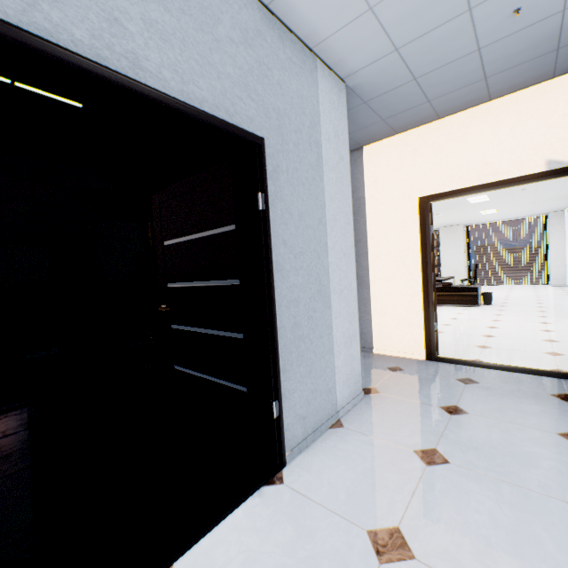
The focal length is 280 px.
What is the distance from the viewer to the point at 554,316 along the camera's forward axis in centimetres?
590

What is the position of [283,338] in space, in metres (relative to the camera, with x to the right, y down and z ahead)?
(0.00, 0.37, 1.92)

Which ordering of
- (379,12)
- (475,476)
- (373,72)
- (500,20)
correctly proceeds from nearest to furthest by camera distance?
(475,476) → (379,12) → (500,20) → (373,72)

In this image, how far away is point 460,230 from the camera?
1360 centimetres

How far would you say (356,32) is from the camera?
2.09 meters

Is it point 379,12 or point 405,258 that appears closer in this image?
point 379,12

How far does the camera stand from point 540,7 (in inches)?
78.2

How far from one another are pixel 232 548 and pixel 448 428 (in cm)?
173

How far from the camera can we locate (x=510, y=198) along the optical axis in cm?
830

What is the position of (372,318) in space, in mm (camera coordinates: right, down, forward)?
(1304, 505, 4195)

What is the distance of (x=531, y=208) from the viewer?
33.5ft

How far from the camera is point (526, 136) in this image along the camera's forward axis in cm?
296

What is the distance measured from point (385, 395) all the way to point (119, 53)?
3111 mm

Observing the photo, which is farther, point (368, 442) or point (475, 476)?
point (368, 442)

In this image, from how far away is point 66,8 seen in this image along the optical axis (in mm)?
1039

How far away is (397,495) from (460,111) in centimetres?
388

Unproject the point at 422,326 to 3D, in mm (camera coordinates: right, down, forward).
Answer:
(1827, 558, 3760)

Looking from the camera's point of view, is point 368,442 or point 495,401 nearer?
point 368,442

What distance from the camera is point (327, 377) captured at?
2.33m

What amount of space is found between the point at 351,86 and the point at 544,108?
1985 millimetres

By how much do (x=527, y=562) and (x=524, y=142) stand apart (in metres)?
3.53

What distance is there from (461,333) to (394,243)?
2.42 metres

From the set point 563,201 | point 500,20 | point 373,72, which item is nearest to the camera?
point 500,20
